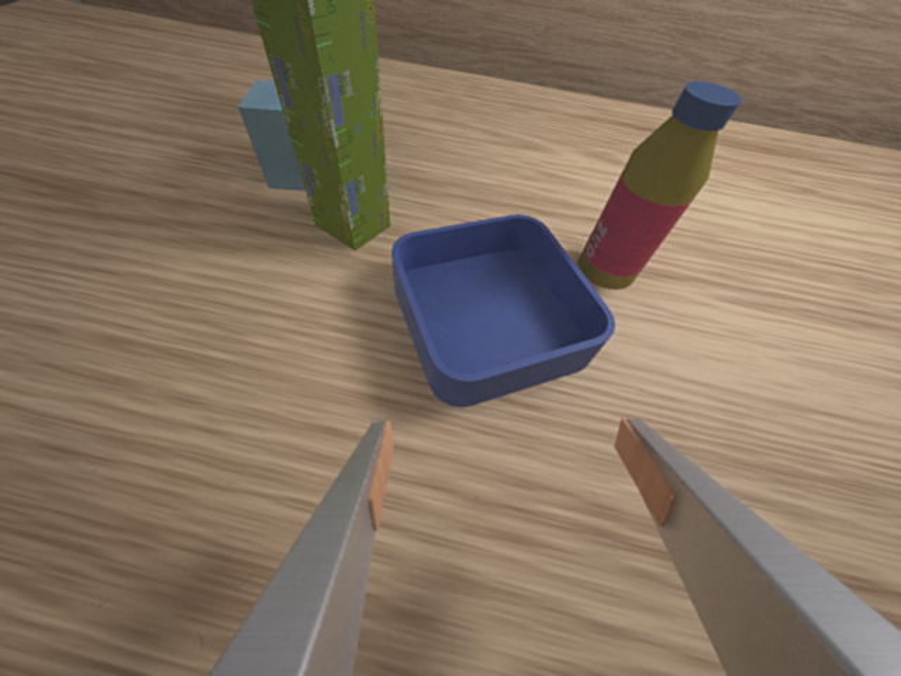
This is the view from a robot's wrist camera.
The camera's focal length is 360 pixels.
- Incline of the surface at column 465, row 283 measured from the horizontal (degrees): 0
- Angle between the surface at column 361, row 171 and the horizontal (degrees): 90
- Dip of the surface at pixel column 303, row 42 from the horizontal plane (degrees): 90
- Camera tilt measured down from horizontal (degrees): 56
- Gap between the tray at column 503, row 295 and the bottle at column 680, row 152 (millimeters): 33
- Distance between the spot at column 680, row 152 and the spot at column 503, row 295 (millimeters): 137
